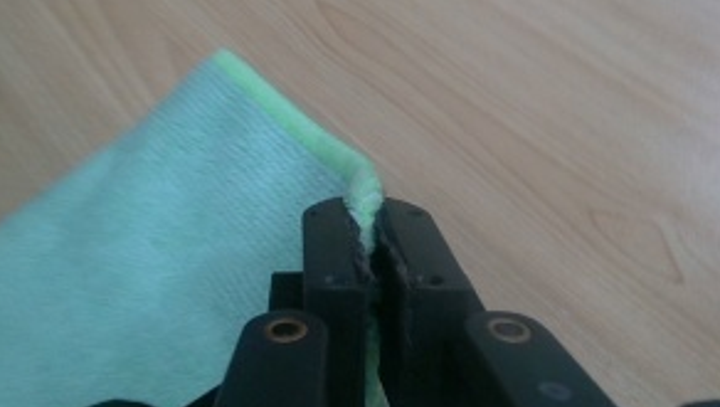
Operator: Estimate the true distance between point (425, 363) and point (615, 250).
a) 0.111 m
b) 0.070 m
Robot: a
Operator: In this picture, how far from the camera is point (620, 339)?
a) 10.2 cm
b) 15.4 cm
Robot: b
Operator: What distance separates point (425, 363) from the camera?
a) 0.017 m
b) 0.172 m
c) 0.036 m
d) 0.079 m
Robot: d
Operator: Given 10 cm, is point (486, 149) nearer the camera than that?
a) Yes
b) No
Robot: b
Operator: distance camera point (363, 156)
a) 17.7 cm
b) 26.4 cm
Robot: a
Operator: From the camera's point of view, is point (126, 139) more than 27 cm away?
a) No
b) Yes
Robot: a
